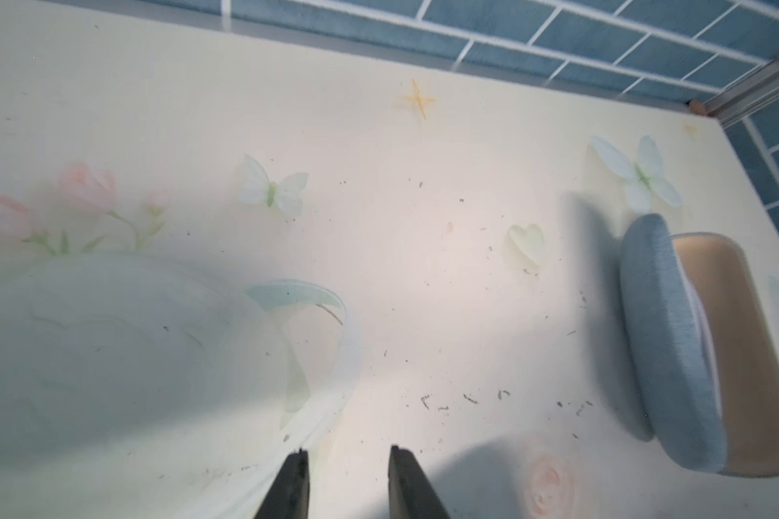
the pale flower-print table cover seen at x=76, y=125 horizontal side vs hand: Left.
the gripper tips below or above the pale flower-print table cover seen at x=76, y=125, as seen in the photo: Below.
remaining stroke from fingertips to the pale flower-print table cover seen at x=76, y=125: 13.0 centimeters.
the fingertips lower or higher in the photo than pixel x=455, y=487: Higher.
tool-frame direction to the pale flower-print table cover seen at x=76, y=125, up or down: Up.
